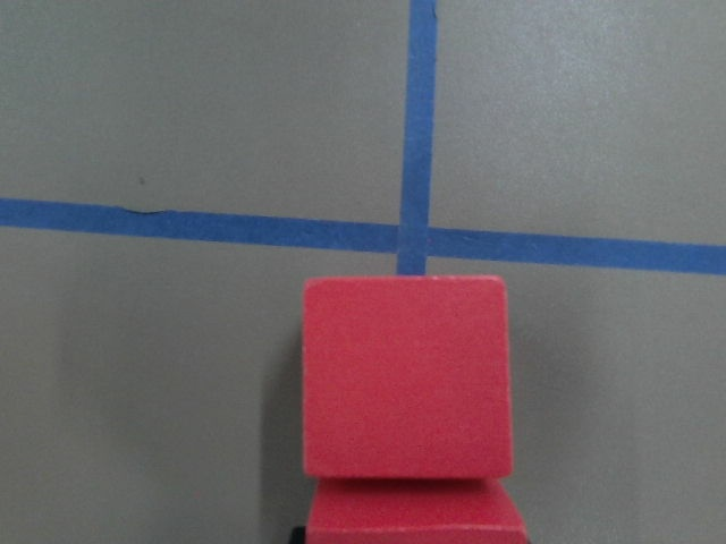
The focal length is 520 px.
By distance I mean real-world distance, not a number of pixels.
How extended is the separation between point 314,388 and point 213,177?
0.304 feet

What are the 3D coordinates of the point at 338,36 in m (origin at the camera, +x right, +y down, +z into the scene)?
(-0.009, -0.084, 0.188)

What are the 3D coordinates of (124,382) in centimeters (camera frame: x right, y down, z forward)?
(-8.2, 3.9, 18.0)

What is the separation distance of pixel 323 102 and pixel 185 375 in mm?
107

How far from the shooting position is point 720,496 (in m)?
0.170

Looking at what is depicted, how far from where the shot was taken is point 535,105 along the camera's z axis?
0.183 m

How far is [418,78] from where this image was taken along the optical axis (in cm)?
18.5

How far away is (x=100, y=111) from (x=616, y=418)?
0.209 meters

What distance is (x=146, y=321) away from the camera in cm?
18.2

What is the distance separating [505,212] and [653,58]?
0.076 m

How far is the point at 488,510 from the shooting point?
4.97 inches

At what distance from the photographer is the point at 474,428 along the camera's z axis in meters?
0.128

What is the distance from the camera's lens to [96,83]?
19.0 centimetres

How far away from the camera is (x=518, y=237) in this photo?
0.179 metres

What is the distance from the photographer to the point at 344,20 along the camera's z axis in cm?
18.8

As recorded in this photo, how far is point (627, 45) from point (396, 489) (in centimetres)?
16.7

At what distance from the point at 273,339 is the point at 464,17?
0.434 feet

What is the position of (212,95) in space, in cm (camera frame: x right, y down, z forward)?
(-5.4, -6.3, 18.8)
